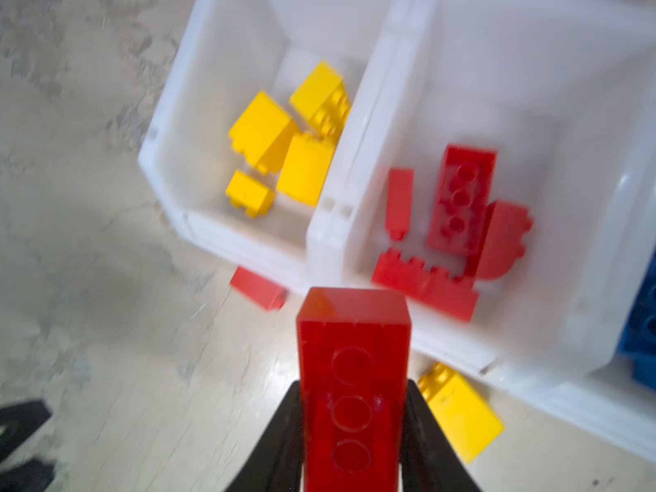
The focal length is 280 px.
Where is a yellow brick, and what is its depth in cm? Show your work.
Position in the image: (263, 132)
Edge pixels: (246, 160), (285, 111)
Size in the image = sqrt((285 - 246)^2 + (160 - 111)^2) = 63 px
Actual size: about 4.3 cm
Distance = focal length * actual size / size in the image = 280 * 4.3 / 63 = 19.1 cm
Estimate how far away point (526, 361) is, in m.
0.137
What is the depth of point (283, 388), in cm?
22.0
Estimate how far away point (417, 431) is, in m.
0.072
